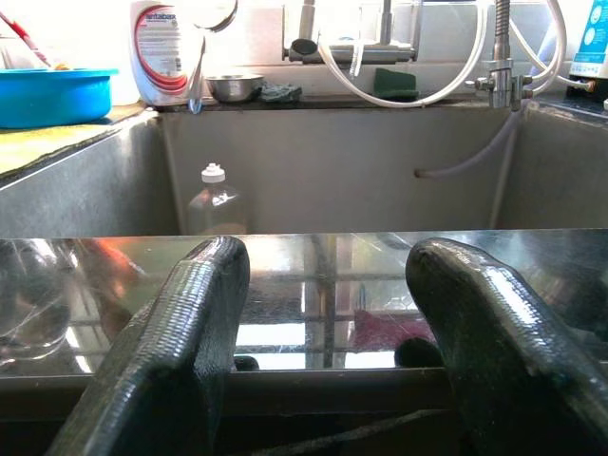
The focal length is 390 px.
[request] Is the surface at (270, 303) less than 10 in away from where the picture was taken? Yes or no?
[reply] yes
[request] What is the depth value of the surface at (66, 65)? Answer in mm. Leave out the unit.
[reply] 515
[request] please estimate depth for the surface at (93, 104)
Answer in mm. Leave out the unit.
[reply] 417
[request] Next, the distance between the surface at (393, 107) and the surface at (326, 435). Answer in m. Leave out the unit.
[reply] 0.497
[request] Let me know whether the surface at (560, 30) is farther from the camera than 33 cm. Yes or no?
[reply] yes
